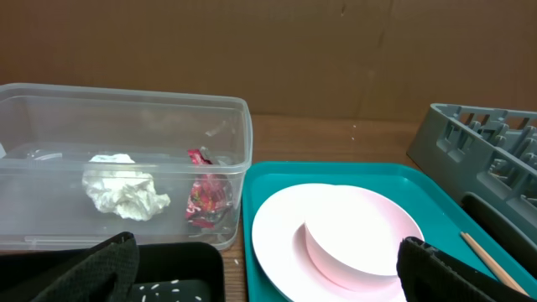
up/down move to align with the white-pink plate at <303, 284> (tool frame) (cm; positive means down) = 15.2
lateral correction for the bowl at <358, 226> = right
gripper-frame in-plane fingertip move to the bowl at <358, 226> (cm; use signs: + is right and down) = (10.5, 14.6)
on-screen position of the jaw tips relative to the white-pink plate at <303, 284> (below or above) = above
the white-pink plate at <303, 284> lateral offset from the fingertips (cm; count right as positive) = 3.2
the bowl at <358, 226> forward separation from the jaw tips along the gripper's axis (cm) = 17.8
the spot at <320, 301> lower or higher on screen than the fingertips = lower
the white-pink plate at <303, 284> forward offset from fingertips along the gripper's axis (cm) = 10.3
